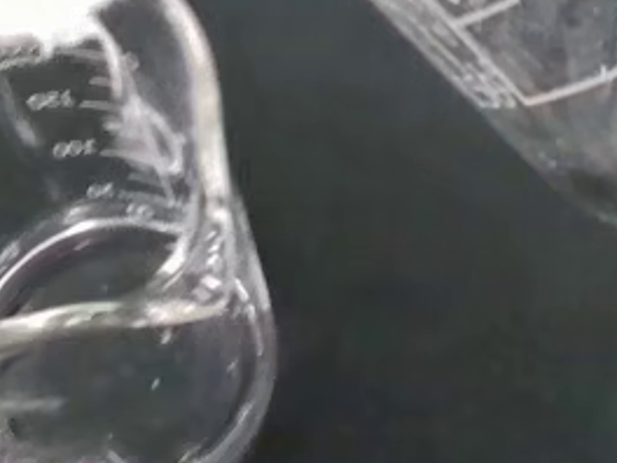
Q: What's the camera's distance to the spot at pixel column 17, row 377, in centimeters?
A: 21.9
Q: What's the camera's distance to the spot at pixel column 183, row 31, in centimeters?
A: 20.4
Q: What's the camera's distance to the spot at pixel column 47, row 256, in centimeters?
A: 29.4
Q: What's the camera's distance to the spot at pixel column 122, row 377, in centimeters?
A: 24.1
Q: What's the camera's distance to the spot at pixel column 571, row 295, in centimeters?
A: 28.8
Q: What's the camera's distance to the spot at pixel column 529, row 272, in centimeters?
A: 29.1
